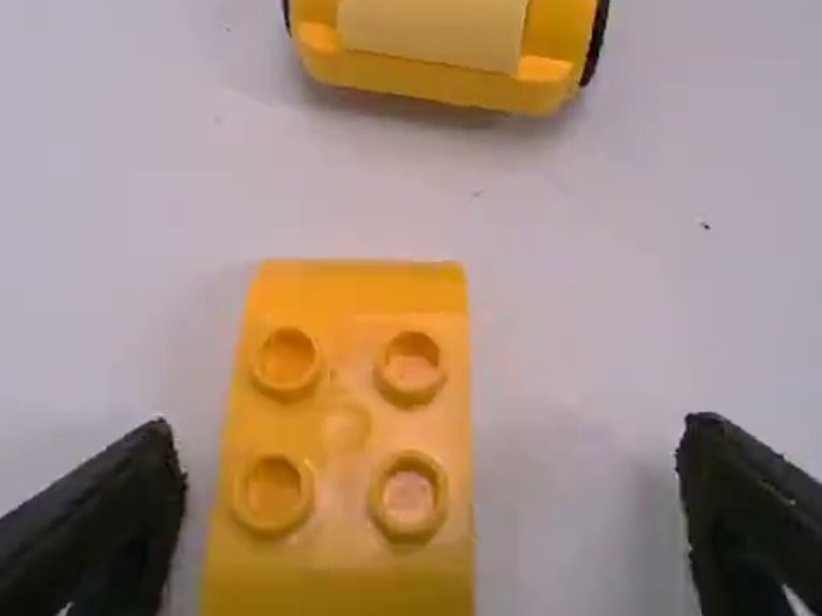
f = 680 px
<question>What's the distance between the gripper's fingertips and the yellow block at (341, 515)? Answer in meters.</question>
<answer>0.020 m.</answer>
